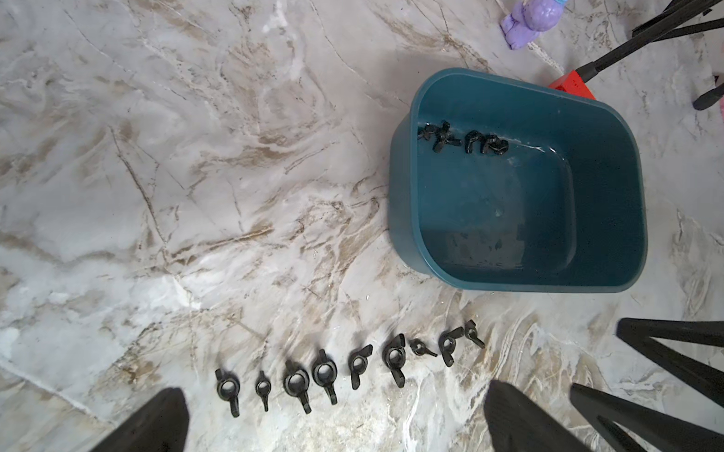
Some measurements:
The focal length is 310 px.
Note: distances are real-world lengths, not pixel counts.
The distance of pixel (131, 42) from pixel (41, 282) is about 17.8 centimetres.
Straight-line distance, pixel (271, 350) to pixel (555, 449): 21.0 centimetres.
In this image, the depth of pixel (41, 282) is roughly 19.3 centimetres.
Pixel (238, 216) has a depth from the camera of 24.3 centimetres.
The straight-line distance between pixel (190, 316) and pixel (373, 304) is 14.7 centimetres.
